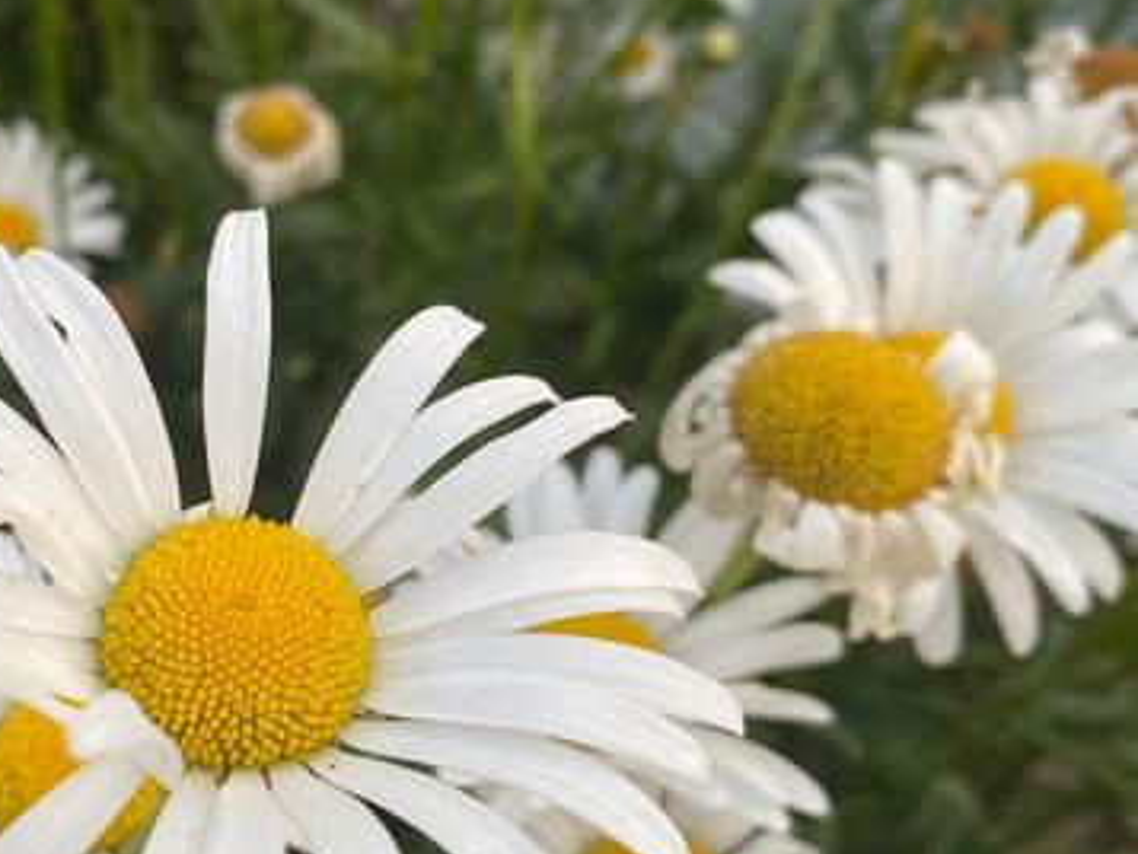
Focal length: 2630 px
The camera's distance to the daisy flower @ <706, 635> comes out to eleven inches.
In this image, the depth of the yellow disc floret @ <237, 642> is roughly eight inches.
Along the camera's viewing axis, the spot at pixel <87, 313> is nine inches out.
